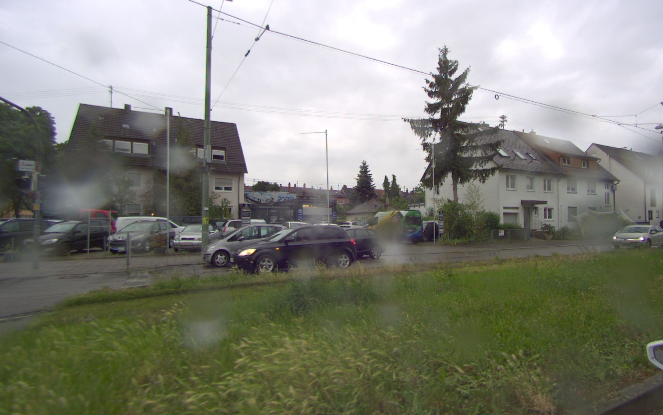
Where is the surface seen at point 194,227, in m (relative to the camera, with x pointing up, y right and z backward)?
(-0.97, -8.03, -19.51)

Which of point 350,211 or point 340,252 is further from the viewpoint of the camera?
point 350,211

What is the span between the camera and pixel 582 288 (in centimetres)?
617

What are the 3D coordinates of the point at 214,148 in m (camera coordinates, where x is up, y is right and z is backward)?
(6.47, -12.95, -37.02)

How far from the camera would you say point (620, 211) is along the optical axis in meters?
46.3

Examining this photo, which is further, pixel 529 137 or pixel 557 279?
pixel 529 137

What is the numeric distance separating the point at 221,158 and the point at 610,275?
35731 mm

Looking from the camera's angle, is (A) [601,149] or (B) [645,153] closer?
(A) [601,149]

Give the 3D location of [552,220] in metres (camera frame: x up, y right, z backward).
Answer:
(-1.03, 22.78, -35.47)

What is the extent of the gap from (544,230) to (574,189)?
421 inches

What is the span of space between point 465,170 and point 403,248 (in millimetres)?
9584

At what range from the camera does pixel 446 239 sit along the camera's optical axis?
2469 centimetres

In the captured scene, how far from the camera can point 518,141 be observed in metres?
37.9

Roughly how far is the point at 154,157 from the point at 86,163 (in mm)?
6138

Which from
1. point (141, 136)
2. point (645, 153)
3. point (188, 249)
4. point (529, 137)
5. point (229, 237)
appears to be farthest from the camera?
point (645, 153)

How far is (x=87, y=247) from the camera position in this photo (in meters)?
17.8

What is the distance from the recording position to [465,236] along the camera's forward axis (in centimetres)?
2536

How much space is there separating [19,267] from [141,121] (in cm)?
3045

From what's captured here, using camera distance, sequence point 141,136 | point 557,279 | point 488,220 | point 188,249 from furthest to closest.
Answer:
point 141,136, point 488,220, point 188,249, point 557,279

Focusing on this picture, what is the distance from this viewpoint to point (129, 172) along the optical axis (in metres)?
33.0

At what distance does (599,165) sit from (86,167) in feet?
202

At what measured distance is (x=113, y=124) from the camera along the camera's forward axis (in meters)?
35.4

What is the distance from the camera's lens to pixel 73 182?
86.7ft
